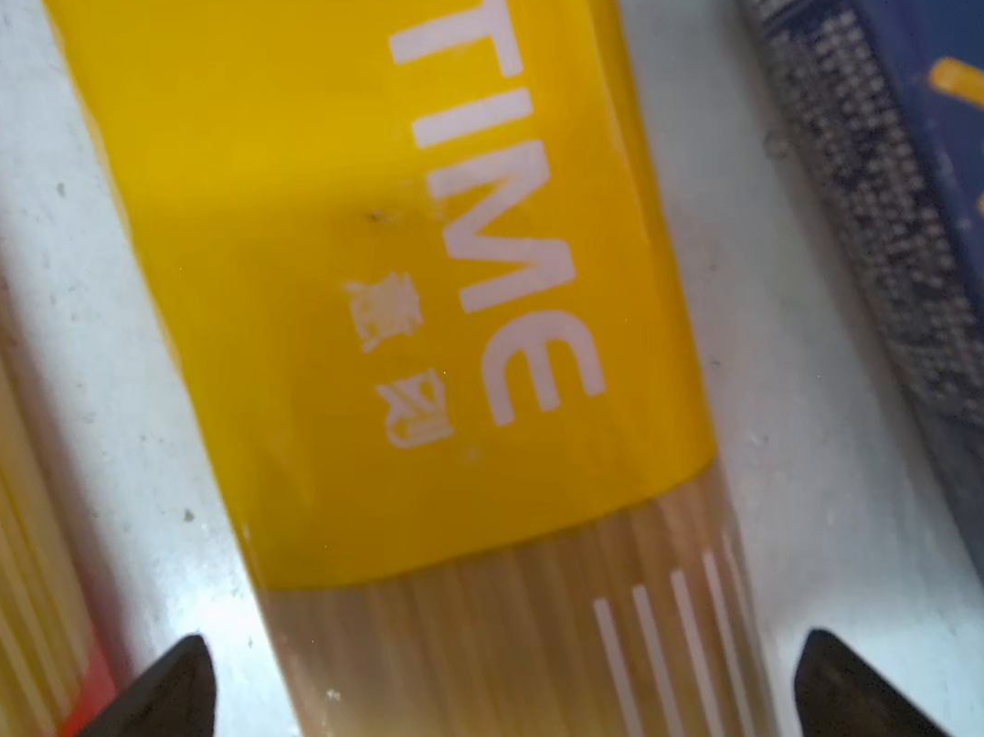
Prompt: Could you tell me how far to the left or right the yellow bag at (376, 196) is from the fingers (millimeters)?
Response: Left 14 mm.

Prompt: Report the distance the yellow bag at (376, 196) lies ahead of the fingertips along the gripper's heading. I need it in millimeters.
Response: About 14 mm.

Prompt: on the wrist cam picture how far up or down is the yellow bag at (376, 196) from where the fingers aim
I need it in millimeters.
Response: Up 65 mm.

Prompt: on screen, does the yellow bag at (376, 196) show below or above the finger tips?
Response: Above.

